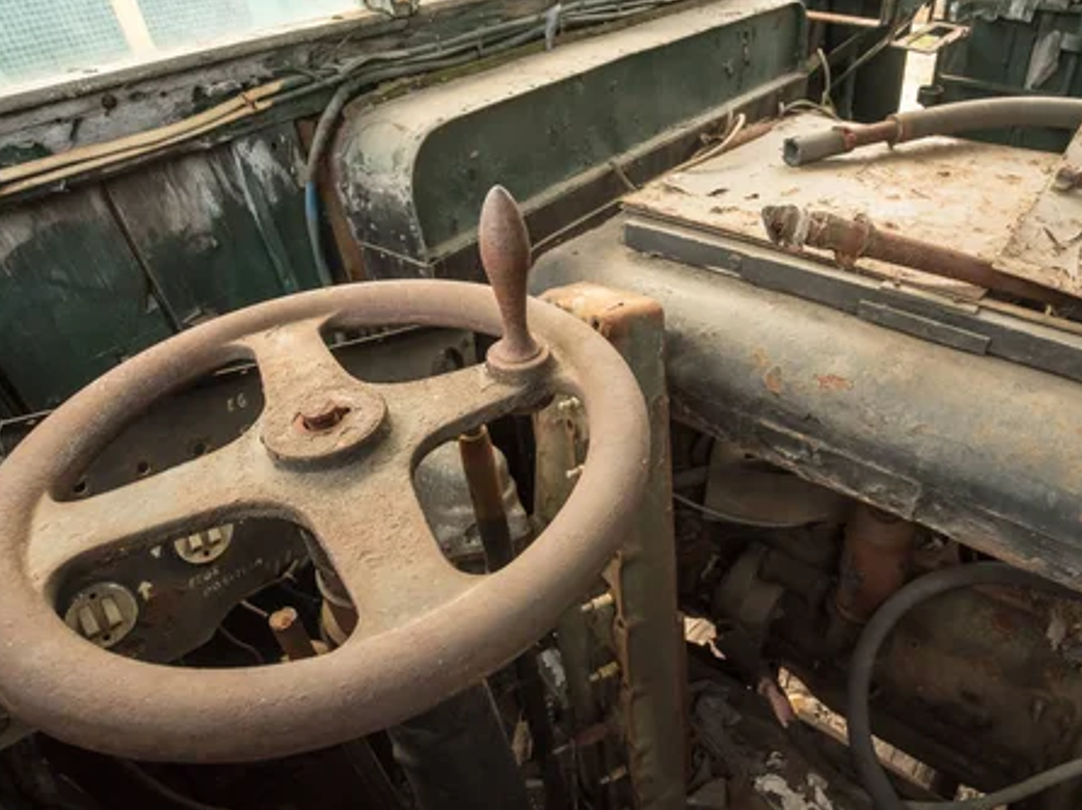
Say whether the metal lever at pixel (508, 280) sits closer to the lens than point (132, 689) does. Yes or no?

no

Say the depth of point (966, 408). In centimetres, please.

69.0cm

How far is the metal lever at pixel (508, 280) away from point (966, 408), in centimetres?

37.3cm

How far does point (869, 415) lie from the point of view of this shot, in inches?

28.2in

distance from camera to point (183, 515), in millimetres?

505mm

